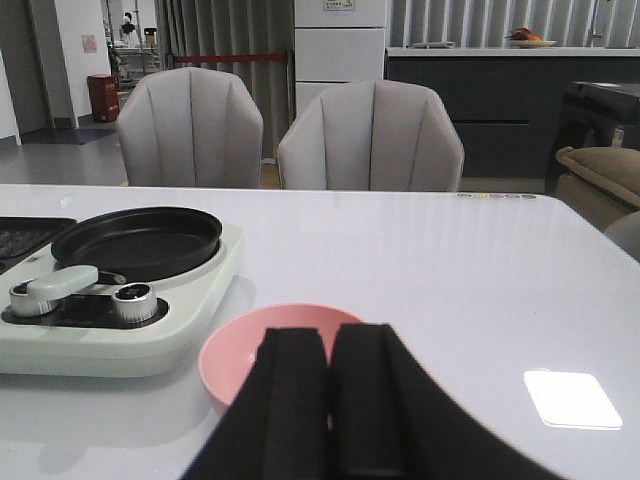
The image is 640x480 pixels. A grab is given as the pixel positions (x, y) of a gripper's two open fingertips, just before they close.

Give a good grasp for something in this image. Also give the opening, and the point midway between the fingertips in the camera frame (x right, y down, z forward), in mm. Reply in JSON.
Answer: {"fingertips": [[100, 315], [169, 306]], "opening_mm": 51, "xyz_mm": [-144, 65, 392]}

